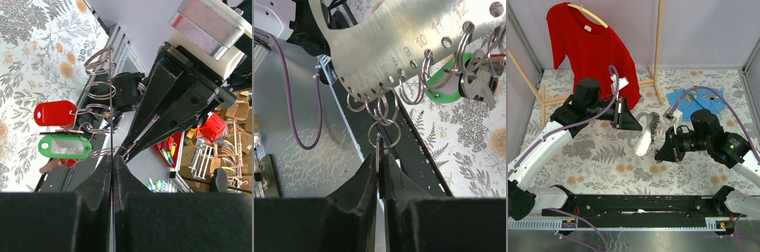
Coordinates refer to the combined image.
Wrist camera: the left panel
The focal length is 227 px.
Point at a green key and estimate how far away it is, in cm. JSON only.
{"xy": [63, 146], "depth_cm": 17.2}
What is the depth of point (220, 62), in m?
0.178
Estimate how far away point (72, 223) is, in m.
0.033
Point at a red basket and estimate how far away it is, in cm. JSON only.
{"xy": [213, 126], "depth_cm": 328.3}
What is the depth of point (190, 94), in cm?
18.5
